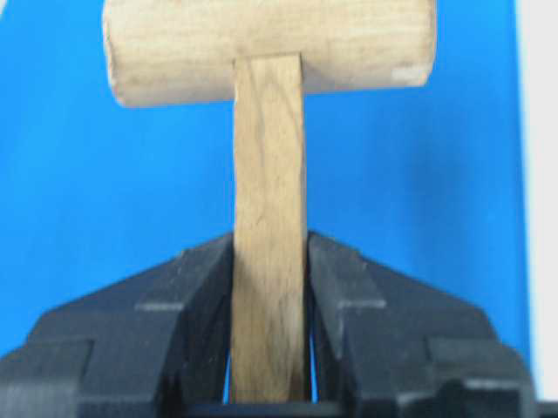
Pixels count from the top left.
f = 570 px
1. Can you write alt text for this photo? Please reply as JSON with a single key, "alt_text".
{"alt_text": "Close-up of a pale wooden mallet-shaped object between dark gripper fingers, against a bright blue surface."}
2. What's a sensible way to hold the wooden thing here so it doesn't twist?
Grip it firmly by the flat sides of its stick, as the heavier-looking head could make it turn.
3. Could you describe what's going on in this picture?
A pale wooden mallet-like object, with a rounded head across the top and a flat stick running down from it, is seen up close. The dark fingers of a gripper are on either side of the lower part of the stick. Behind it is a plain bright blue surface, with a white strip along the right edge.
4. In this image, is the point at (357, 127) over 20 cm away from the camera? Return a boolean.
true
5. I'd like to know the distance between the point at (146, 205) and the hammer handle seen at (268, 175). Tell me briefly.
roughly 15.4 cm
6. The point at (35, 232) is how far from the camera? Tell me briefly.
Somewhere near 27.7 cm.
7. Compute the depth of the hammer handle seen at (268, 175) in camera coordinates. Tell me briefly.
Close to 13.1 cm.
